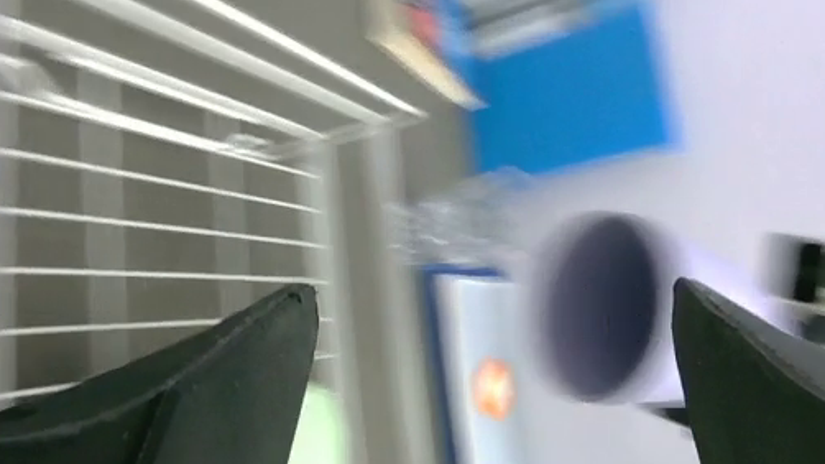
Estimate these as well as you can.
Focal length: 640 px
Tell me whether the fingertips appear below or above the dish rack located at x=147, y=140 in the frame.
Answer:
below
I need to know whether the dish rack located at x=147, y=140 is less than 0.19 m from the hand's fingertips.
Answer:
no
